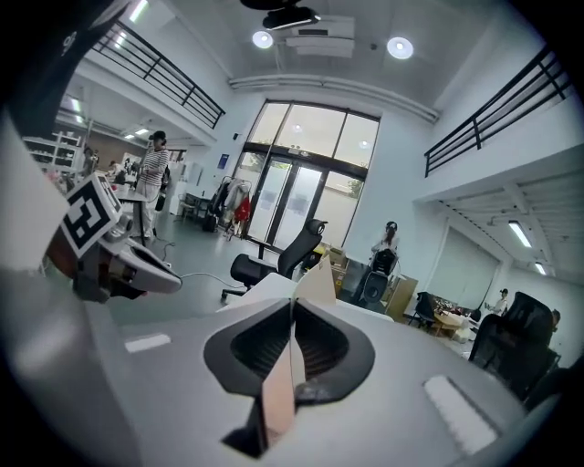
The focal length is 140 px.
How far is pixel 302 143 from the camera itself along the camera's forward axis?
3.21 metres

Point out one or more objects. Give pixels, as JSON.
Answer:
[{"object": "lid", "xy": [318, 274]}]

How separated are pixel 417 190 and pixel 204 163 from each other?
566.6 cm

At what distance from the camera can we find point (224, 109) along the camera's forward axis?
10.871ft

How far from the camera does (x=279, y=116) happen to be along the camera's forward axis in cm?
332.2

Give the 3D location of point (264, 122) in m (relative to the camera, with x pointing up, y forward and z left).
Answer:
(3.225, 3.427, 0.902)

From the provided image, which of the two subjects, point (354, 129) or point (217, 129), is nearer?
point (354, 129)

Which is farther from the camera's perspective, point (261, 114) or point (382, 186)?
point (261, 114)

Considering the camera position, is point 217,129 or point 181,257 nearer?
point 181,257

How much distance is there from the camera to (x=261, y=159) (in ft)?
11.33

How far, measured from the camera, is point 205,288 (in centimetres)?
130.7

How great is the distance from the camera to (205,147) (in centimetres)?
350.3

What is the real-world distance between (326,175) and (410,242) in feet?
8.04

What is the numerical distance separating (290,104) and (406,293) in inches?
229.17

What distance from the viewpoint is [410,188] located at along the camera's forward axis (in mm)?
2419

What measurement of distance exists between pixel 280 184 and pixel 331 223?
5.287ft

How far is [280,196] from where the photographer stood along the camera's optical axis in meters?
3.38

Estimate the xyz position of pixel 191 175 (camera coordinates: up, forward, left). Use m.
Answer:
(1.620, 3.318, 3.035)
